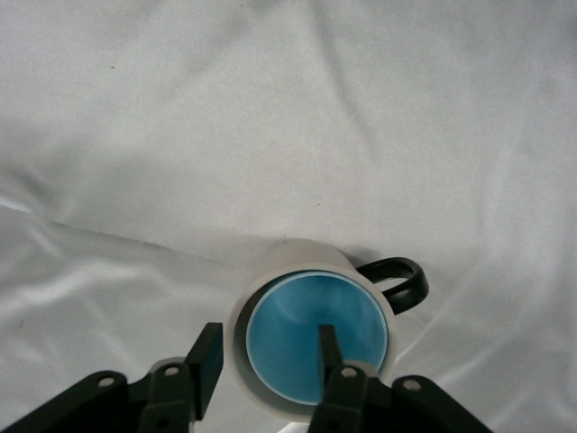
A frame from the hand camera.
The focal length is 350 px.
How much further along its pointing direction must the tool tip go to reach the level of the cup at (297,335)? A rough figure will do. Tell me briefly. -> Something like 8 cm.
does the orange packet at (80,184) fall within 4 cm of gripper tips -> This photo doesn't show any orange packet.
Point to a black handle. -> (406,285)
